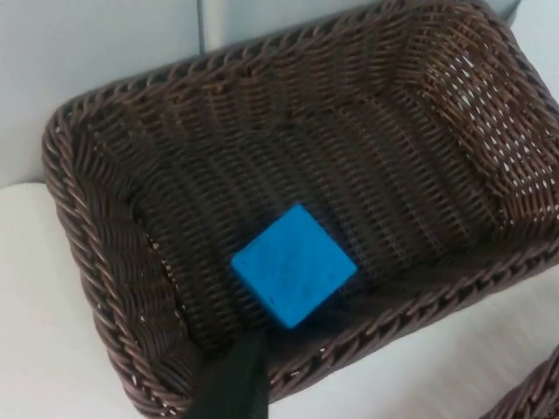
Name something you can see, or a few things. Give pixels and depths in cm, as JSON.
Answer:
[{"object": "blue cube", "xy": [294, 264], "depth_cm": 28.0}]

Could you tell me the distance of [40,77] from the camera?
0.892 feet

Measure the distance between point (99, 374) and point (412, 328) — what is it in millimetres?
182

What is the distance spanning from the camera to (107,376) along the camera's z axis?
1.039 feet

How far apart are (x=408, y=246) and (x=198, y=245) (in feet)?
0.44

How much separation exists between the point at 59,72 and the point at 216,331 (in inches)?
6.46

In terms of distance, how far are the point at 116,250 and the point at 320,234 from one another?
0.11 meters

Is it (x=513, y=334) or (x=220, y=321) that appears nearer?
(x=220, y=321)

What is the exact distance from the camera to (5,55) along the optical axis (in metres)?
0.25

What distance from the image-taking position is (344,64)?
13.68 inches

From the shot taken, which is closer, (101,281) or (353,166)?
(101,281)

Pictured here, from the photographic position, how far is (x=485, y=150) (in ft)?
1.18

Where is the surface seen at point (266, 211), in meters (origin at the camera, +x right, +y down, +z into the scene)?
(-0.010, -0.005, 0.345)

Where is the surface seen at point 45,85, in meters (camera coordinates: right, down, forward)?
(-0.122, -0.069, 0.278)

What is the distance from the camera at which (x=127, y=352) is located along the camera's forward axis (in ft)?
0.83

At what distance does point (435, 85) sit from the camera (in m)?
0.37

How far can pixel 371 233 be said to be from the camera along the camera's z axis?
345 millimetres

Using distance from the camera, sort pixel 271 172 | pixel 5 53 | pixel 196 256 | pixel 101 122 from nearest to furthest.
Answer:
pixel 5 53
pixel 101 122
pixel 196 256
pixel 271 172
